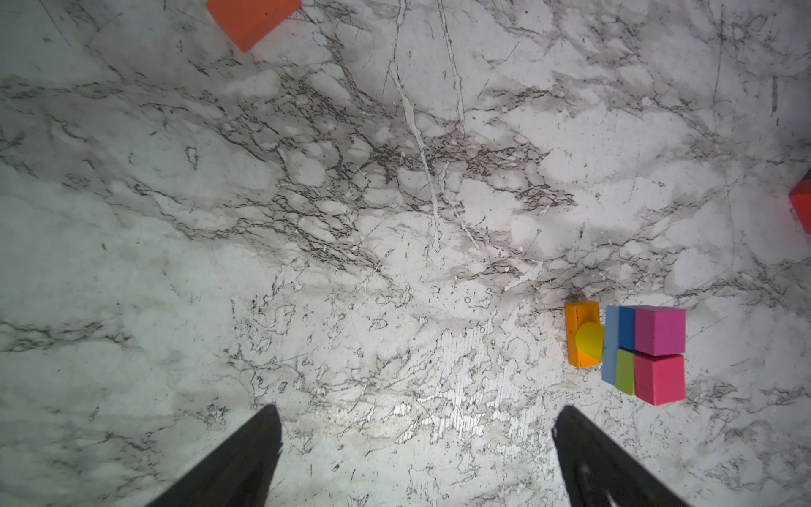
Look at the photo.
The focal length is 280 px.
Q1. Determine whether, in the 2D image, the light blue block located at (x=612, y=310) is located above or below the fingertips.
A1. above

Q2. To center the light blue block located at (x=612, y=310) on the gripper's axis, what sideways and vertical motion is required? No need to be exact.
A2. 17 cm to the right; 5 cm down

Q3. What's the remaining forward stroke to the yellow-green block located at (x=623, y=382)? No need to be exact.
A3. 10 cm

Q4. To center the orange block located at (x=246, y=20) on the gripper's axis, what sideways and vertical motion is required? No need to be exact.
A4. 12 cm to the left; 14 cm up

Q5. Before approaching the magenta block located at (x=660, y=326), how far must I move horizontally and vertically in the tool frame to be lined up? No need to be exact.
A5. 17 cm to the right; 4 cm down

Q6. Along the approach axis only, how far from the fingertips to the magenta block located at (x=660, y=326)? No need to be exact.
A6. 10 cm

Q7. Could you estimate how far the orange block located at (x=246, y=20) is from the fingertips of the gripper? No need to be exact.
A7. 27 cm

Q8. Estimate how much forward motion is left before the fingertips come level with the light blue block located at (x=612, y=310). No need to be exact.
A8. 13 cm

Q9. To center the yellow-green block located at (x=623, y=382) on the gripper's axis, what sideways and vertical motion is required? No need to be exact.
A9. 16 cm to the right; 9 cm down

